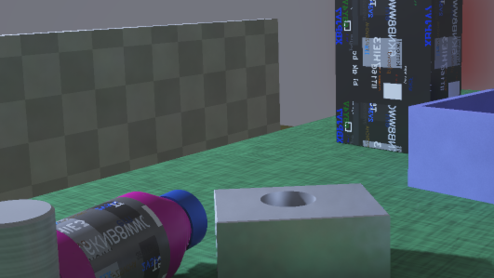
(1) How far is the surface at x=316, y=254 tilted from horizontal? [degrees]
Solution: 90
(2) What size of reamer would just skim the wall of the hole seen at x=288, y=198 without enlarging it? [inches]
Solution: 1.1
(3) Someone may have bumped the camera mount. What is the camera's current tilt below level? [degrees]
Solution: 11
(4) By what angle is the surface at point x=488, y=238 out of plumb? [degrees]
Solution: 90
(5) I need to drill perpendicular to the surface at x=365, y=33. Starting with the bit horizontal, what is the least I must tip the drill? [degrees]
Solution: 0
